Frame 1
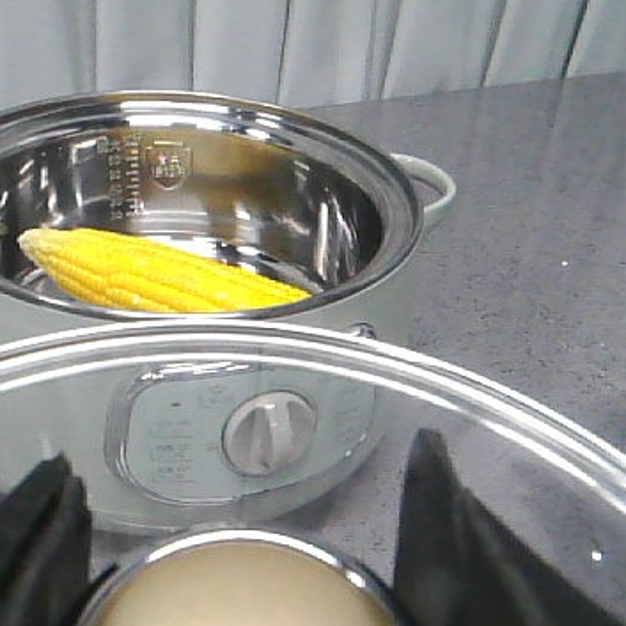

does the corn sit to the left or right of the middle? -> left
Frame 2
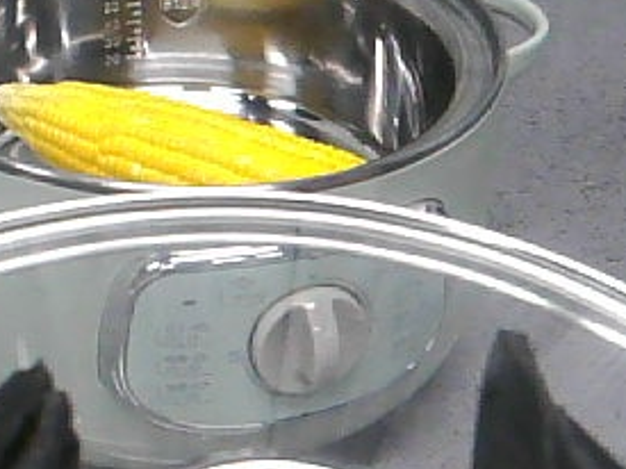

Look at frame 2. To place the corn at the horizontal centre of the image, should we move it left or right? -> right
